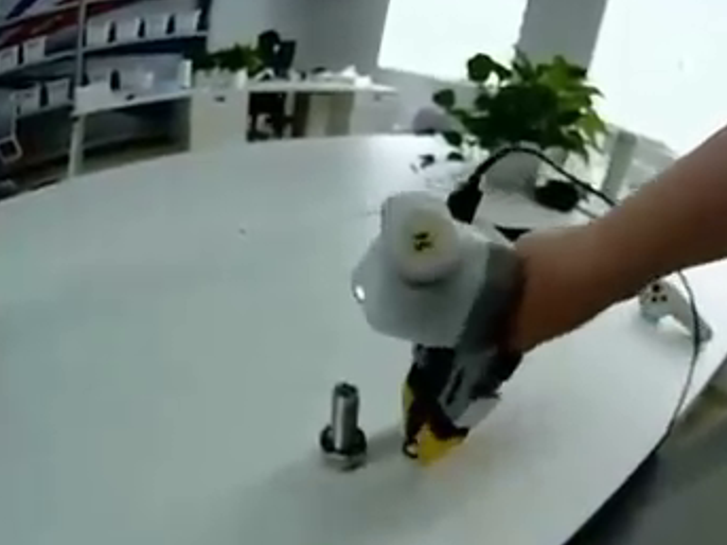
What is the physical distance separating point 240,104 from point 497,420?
325.6 cm

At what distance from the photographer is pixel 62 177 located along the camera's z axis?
383.8cm

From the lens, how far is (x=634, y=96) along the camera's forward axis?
2.746 metres

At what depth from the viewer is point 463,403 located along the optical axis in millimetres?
272

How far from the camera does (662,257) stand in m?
0.203

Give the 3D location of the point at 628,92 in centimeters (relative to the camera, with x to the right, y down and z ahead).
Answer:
(188.0, -147.3, 278.6)

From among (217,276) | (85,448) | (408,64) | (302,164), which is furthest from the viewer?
(408,64)

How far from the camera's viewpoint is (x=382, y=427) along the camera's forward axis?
14.36 inches

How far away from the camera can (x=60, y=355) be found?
41.8cm

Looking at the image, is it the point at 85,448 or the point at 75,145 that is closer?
the point at 85,448

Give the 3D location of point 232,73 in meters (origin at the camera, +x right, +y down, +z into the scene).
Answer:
(-1.117, -1.694, 3.403)

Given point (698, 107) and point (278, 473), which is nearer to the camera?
point (278, 473)

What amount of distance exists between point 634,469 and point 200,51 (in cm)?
626.3

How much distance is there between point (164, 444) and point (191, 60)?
12.382ft

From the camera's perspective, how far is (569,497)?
0.304 m

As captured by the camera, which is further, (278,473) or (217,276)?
(217,276)

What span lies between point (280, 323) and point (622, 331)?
1.474ft

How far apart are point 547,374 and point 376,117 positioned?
129.93 inches

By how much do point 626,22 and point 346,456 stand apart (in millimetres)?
3682

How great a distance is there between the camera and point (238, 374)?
413 mm

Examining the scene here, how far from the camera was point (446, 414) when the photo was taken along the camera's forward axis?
29.2cm

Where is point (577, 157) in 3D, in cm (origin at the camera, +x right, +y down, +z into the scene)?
(56.3, -33.7, 110.9)

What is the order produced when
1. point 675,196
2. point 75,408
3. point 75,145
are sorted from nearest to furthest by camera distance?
point 675,196, point 75,408, point 75,145
